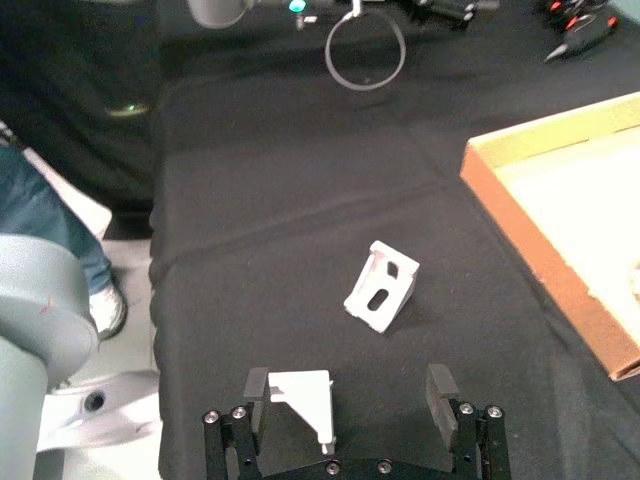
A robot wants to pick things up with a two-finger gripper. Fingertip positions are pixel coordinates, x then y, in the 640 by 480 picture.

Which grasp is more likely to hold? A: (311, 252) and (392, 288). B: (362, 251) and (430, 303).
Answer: B

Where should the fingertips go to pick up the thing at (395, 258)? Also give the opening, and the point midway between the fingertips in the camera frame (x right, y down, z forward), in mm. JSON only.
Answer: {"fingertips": [[344, 267], [430, 306]], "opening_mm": 69, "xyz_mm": [48, 33, 287]}

